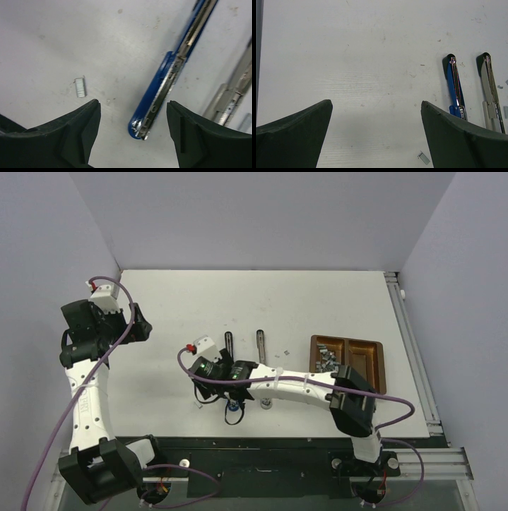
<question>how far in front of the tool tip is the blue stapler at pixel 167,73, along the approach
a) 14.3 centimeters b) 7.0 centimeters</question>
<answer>b) 7.0 centimeters</answer>
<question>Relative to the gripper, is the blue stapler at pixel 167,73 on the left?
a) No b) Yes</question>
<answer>a) No</answer>
